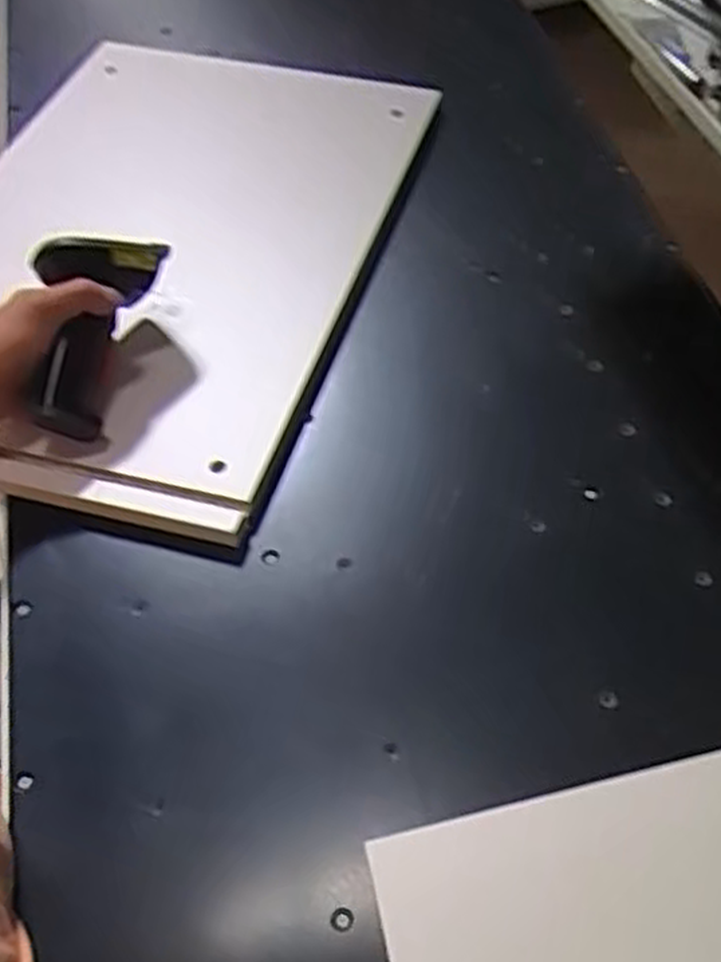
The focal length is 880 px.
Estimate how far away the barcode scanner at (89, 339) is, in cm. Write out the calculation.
Edges: (115, 239), (43, 429)
Actual span ≈ 15.2 cm
Span in the image = √((115 - 43)² + (429 - 239)²) = 203 px
Distance from the camera = focal length · actual span / span in the image = 880 · 15.2 / 203 = 65.9 cm
